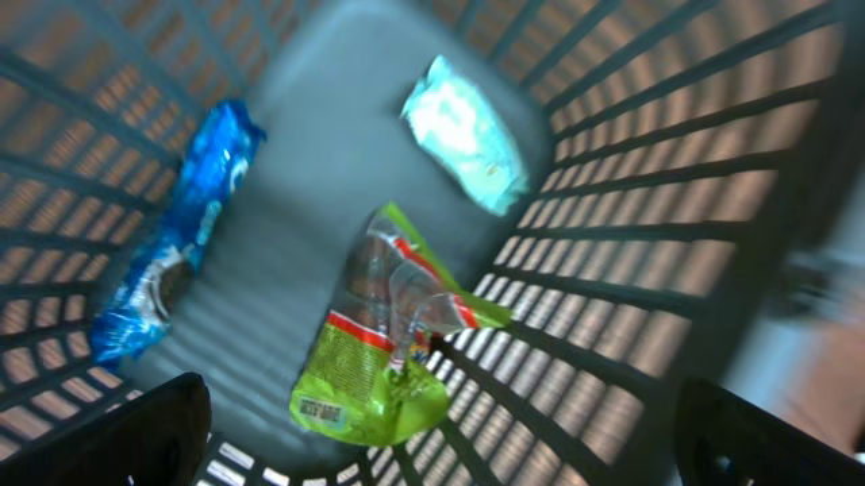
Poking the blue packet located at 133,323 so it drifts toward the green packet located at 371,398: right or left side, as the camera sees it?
left
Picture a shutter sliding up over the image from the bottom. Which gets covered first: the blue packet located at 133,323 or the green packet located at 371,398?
the green packet
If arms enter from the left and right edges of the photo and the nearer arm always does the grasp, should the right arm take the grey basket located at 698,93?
yes
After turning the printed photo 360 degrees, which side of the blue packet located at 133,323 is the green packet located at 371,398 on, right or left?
right
